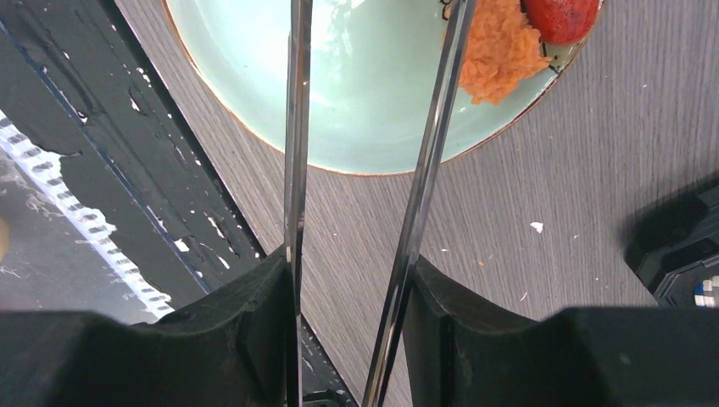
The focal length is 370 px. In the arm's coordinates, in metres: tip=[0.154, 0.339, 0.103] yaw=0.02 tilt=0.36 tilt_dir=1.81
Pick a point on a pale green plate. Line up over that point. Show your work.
Pale green plate: at (376, 36)
Spot straight below the gripper: (359, 180)
Gap right in the image ≈ 0.006 m
Gap up in the image ≈ 0.074 m
Image right, in the arm's axes = (cos(yaw), sin(yaw)) = (cos(0.02), sin(0.02)) = (1.000, 0.020)
Image up, in the arm's axes = (-sin(yaw), cos(yaw)) = (-0.020, 1.000)
Move = gap right * image right + gap up * image up = 0.006 * (1.000, 0.020) + 0.074 * (-0.020, 1.000) = (0.005, 0.074) m
Target = tip + move = (0.154, 0.339) + (0.005, 0.074) = (0.159, 0.413) m
Length of the move = sqrt(0.005^2 + 0.074^2) = 0.074 m
Already lined up (within 0.02 m)? 0.074 >= 0.02, so no
